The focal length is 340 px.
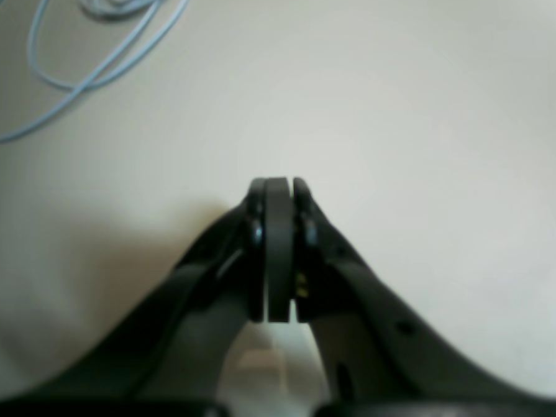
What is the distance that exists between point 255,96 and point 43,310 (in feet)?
0.62

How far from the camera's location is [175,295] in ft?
0.23

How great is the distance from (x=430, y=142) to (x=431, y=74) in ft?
0.12

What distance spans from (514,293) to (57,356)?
23.8 cm

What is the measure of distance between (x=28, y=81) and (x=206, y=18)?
0.571 feet

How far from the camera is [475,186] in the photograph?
14.1cm

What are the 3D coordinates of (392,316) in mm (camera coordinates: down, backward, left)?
(21, -65, -22)

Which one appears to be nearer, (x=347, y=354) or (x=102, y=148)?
(x=347, y=354)

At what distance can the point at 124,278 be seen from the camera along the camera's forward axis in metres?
0.19

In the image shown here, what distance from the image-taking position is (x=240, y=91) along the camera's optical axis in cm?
20.1

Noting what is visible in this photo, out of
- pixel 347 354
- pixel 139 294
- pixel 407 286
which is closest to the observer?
pixel 347 354

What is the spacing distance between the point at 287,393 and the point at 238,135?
0.439 ft

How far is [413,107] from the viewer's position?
160 mm

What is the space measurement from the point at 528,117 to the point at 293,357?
0.470ft

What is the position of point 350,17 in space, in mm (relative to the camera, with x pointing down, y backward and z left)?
(-105, -188, -39)

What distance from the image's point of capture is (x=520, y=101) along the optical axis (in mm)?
145

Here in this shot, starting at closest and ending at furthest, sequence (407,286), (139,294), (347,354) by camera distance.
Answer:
1. (347,354)
2. (407,286)
3. (139,294)

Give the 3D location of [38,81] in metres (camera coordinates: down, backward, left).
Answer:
(-0.106, -0.280, 0.199)

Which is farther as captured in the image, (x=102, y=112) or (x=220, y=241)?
(x=102, y=112)

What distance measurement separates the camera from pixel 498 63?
15.2 cm

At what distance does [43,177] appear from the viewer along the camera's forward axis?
0.808 ft

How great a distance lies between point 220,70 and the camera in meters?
0.21

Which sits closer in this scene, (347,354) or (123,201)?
(347,354)
